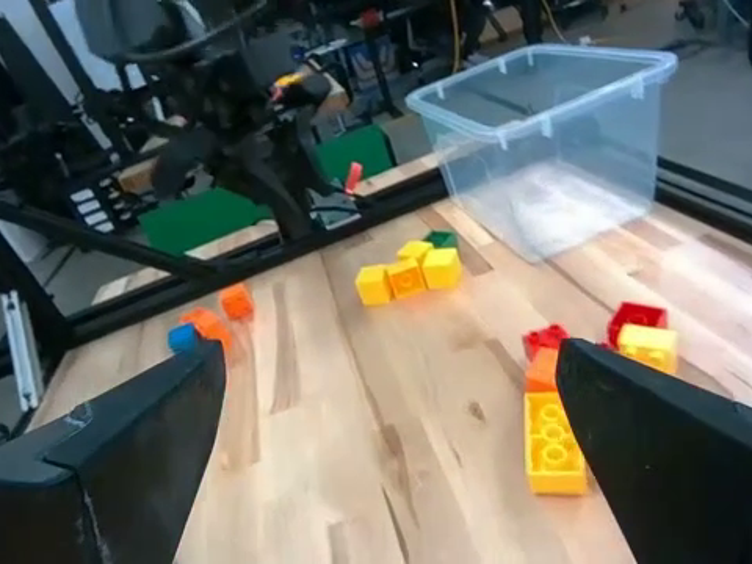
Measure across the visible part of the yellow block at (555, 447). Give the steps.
Physical span ≈ 6.5 cm
Edge pixels: (553, 392), (557, 493)
Apparent span = √((557 − 553)² + (493 − 392)²) = 101 px
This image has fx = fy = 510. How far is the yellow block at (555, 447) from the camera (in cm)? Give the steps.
Distance from the camera = focal length × physical span ÷ apparent span = 510 × 6.5 ÷ 101 = 32.8 cm
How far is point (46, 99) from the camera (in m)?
3.631
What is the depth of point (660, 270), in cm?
44.0
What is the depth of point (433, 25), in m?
4.469
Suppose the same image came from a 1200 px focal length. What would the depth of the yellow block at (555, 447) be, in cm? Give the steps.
Distance from the camera = focal length × physical span ÷ apparent span = 1200 × 6.5 ÷ 101 = 77.2 cm
